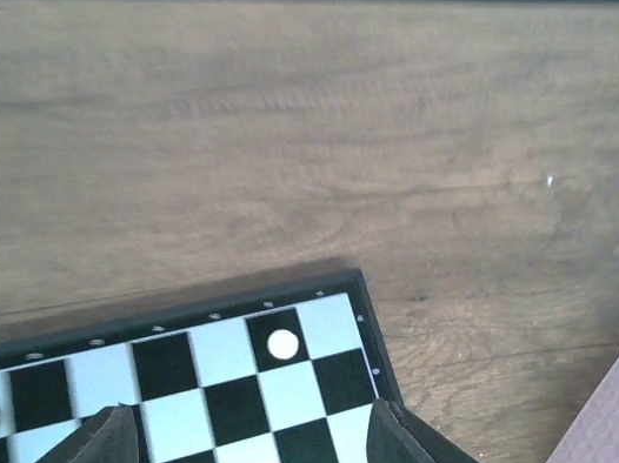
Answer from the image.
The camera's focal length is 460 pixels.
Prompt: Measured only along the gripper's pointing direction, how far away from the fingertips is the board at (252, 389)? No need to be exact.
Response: The remaining forward travel before the fingers are even with the board at (252, 389) is 13 cm.

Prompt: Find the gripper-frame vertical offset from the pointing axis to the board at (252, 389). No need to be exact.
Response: For the arm to point straight at the board at (252, 389), its up/down shift in the end effector's frame is 10 cm down.

